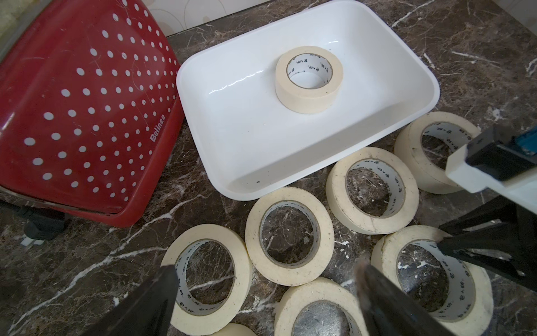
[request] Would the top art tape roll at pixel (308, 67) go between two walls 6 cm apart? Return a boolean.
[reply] False
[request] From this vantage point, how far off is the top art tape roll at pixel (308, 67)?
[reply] Close to 364 mm.
